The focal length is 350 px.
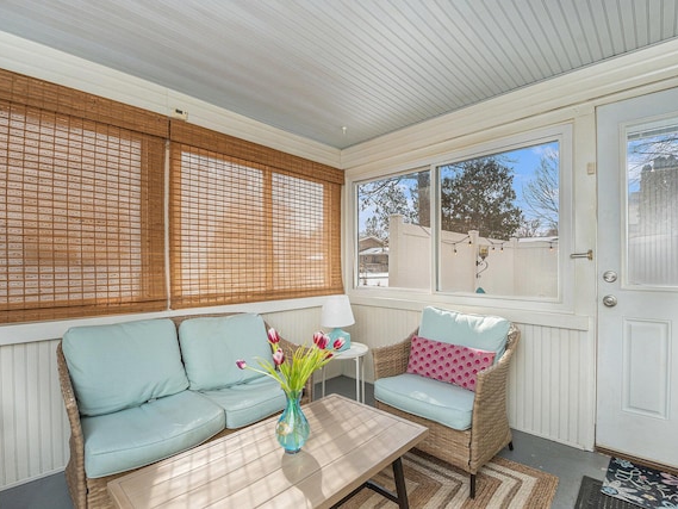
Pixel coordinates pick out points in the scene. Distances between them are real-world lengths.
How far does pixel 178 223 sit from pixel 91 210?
549mm

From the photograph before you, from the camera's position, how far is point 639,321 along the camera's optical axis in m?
2.19

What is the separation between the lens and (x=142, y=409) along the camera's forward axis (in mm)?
1963

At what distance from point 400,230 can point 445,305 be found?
90 centimetres

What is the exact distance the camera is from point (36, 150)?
2.02 meters

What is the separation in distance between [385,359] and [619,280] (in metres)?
1.57

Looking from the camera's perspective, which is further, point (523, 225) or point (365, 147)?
point (365, 147)

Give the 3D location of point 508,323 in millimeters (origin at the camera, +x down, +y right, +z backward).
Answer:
(464, 1135, -2367)

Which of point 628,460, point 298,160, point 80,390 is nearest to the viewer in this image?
point 80,390

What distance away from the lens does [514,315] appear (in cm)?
261

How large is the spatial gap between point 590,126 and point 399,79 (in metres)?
1.30

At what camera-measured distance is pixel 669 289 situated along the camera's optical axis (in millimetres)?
2098

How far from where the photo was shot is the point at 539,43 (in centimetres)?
205

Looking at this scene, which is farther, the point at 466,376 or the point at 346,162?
the point at 346,162

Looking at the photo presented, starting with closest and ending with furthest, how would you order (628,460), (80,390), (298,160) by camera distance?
(80,390) < (628,460) < (298,160)

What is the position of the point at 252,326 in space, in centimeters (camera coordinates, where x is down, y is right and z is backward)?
(55, -67, -267)

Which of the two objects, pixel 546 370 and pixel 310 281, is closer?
pixel 546 370

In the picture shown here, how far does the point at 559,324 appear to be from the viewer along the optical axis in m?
2.41

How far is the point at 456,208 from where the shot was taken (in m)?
3.06

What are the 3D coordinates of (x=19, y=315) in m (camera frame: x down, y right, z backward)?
(0.35, -1.82, -1.94)

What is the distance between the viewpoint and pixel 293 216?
3455 mm

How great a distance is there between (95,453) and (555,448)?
2.69 meters

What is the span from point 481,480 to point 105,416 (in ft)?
6.99
